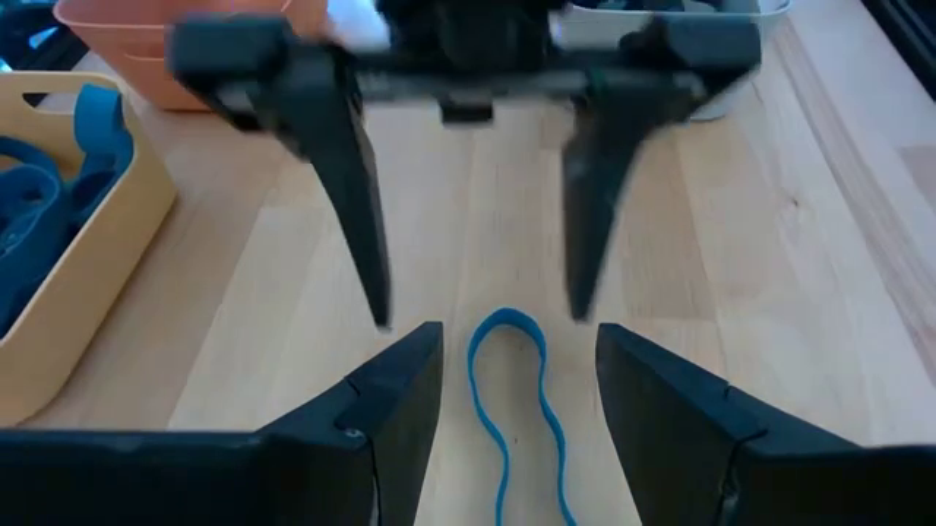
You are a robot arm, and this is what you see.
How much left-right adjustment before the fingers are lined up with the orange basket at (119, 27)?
247 millimeters left
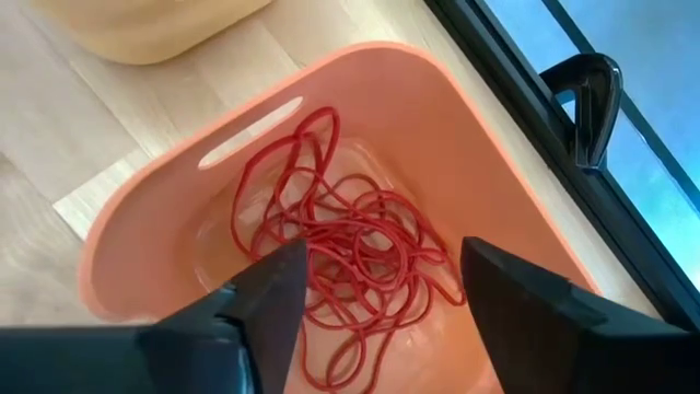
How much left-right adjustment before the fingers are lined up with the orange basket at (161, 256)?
89 millimeters left
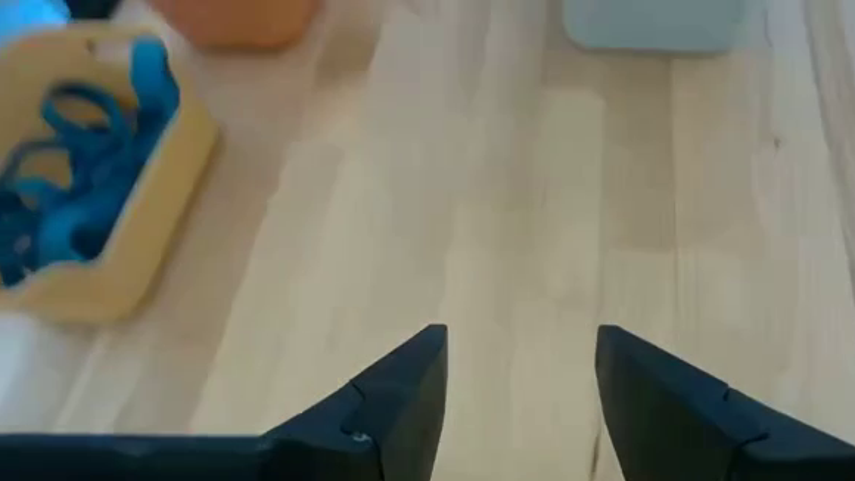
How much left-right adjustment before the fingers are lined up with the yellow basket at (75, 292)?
240 millimeters left
